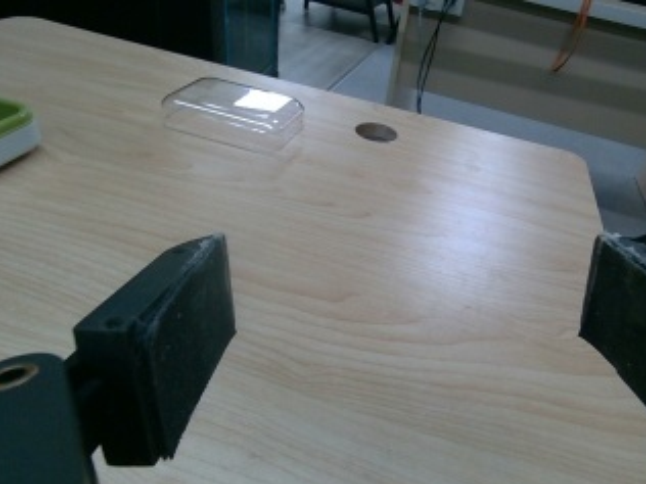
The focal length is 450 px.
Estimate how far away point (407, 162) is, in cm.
46.0
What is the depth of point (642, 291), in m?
0.082
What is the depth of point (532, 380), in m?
0.271
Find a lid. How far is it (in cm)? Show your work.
Position in the image: (244, 117)
Edges: (165, 98), (299, 129)
Apparent size = √((299 - 165)² + (129 - 98)²) = 138 px
Actual size ≈ 13.1 cm
Distance from the camera = focal length × actual size / apparent size = 450 × 13.1 / 138 = 42.7 cm
